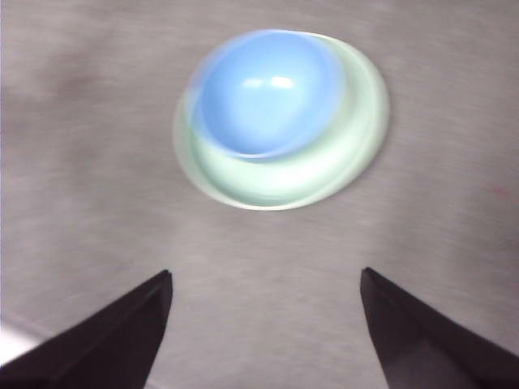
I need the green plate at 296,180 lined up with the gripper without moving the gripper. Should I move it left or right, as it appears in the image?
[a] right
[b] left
b
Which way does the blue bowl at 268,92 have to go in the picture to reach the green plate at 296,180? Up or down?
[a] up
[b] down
b
